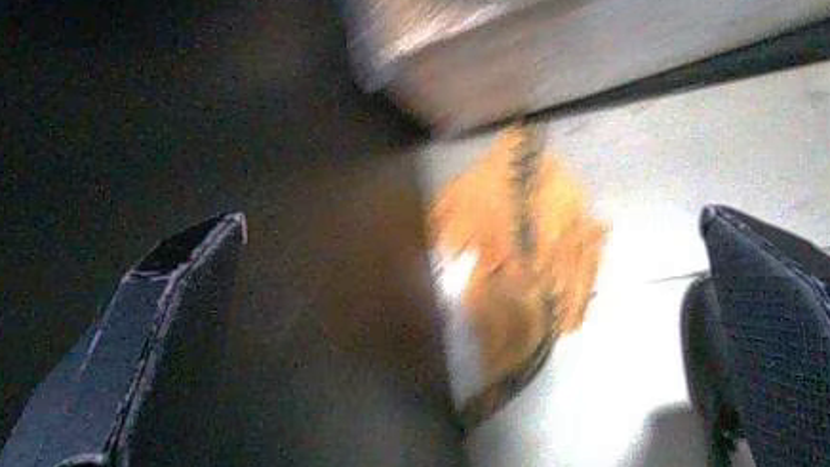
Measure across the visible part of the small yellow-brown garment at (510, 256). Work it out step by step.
Real size ~ 16.0 cm
Endpoints: (452, 179), (567, 331)
Size in pixels = sqrt((567 - 452)**2 + (331 - 179)**2) = 191 px
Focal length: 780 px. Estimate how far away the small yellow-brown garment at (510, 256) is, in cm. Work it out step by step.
Distance from the camera = focal length * real size / size in pixels = 780 * 16.0 / 191 = 65.3 cm
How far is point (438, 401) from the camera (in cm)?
59.6
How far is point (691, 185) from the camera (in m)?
0.650
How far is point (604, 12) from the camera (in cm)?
53.1
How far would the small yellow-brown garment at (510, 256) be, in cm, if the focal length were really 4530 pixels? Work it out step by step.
Distance from the camera = focal length * real size / size in pixels = 4530 * 16.0 / 191 = 379.5 cm
